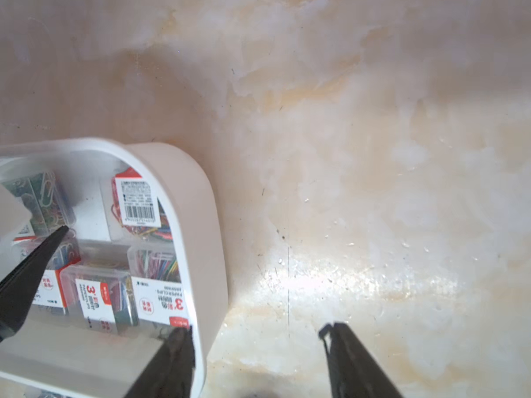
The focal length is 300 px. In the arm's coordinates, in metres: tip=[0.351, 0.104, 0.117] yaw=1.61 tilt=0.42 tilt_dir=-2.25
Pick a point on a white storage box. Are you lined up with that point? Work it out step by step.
White storage box: at (87, 365)
Spot straight below the gripper: (310, 233)
Gap right in the picture ≈ -0.175 m
Gap up in the picture ≈ -0.120 m
Picture right, in the arm's axes = (cos(yaw), sin(yaw)) = (cos(1.61), sin(1.61)) = (-0.039, 0.999)
Picture up, in the arm's axes = (-sin(yaw), cos(yaw)) = (-0.999, -0.039)
Move = gap right × picture right + gap up × picture up = -0.175 × (-0.039, 0.999) + (-0.120) × (-0.999, -0.039) = (0.127, -0.170) m
Target = tip + move = (0.351, 0.104) + (0.127, -0.170) = (0.478, -0.066) m
Distance to move = √(0.127² + (-0.170)²) = 0.212 m
Lined up (within 0.02 m)? 0.212 ≥ 0.02, so no
